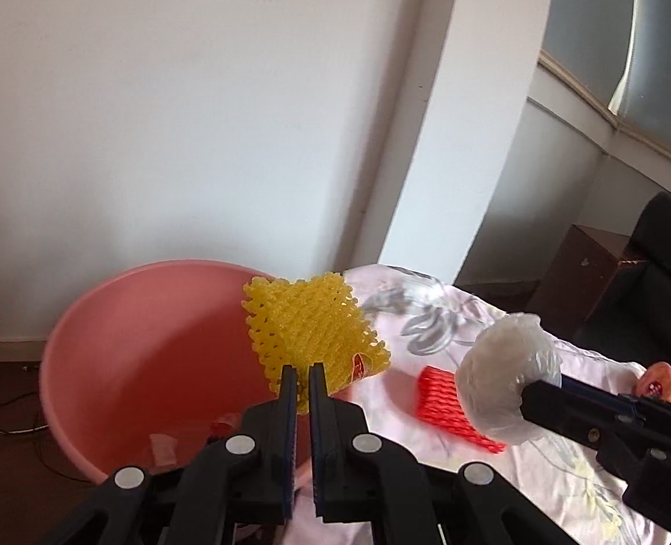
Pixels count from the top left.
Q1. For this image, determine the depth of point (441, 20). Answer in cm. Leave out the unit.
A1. 52.3

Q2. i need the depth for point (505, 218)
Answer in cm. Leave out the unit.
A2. 128.3

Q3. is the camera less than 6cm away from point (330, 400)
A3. no

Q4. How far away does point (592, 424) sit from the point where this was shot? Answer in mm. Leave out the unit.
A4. 104

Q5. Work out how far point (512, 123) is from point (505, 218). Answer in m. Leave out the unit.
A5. 0.656

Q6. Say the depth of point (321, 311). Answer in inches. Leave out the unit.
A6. 5.9

